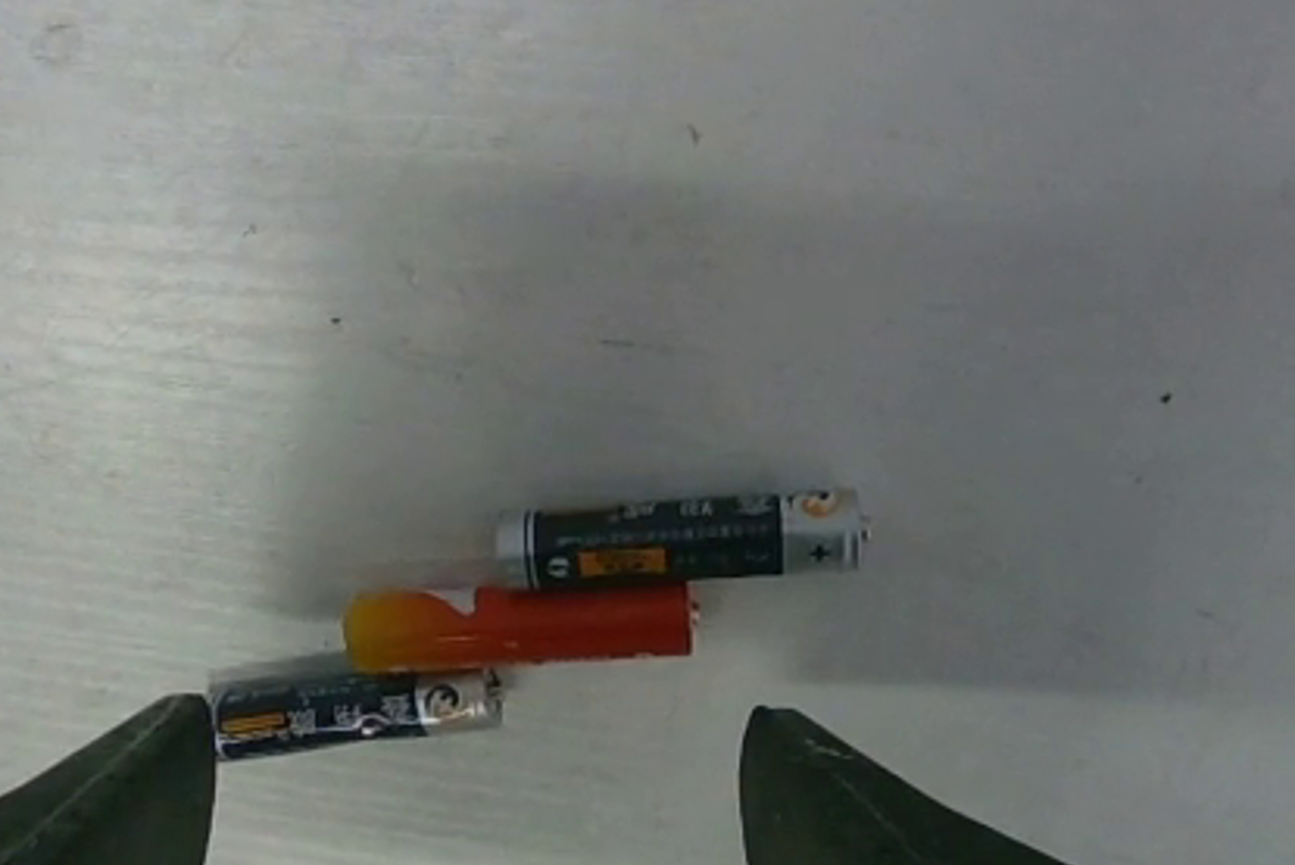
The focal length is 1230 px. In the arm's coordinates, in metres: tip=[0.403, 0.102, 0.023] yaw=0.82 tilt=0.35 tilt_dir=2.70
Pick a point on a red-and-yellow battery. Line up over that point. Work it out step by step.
Red-and-yellow battery: pixel (394, 629)
Spot straight below the gripper: (480, 682)
Gap right in the picture: about -0.010 m
Gap up in the picture: about 0.007 m
Picture right, in the arm's axes = (cos(yaw), sin(yaw)) = (cos(0.82), sin(0.82)) = (0.682, 0.731)
Picture up, in the arm's axes = (-sin(yaw), cos(yaw)) = (-0.731, 0.682)
Move = gap right * picture right + gap up * picture up = -0.010 * (0.682, 0.731) + 0.007 * (-0.731, 0.682) = (-0.012, -0.003) m
New position = tip + move = (0.403, 0.102) + (-0.012, -0.003) = (0.391, 0.099) m
Distance to move = sqrt((-0.012)^2 + (-0.003)^2) = 0.012 m
Lined up before the move (within 0.02 m)? 0.012 < 0.02, so yes
